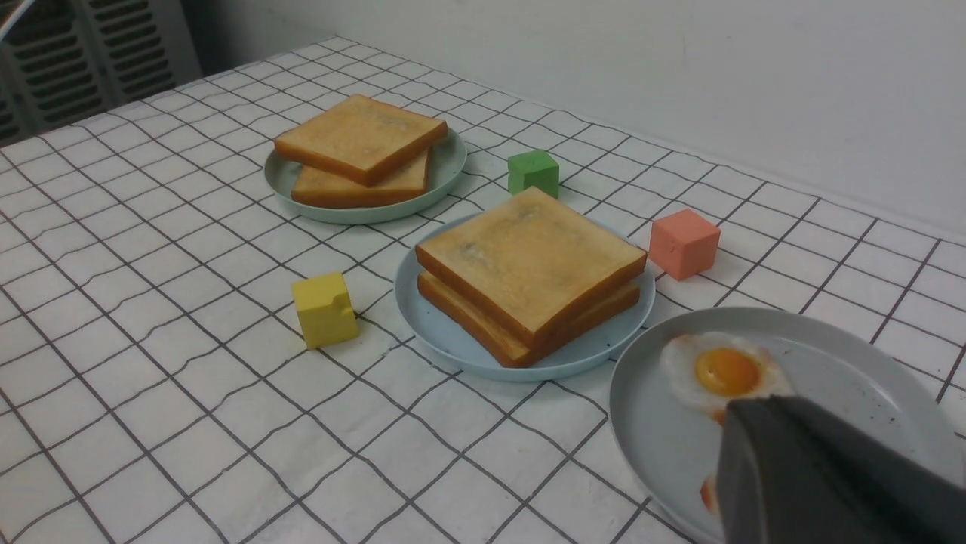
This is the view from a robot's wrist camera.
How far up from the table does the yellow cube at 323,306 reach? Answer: 0.035 metres
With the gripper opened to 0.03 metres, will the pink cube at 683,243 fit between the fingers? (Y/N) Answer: N
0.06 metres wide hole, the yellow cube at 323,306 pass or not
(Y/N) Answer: Y
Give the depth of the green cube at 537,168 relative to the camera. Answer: 0.589 metres
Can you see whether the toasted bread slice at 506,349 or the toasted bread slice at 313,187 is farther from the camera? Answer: the toasted bread slice at 313,187
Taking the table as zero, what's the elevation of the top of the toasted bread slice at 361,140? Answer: 0.039 metres
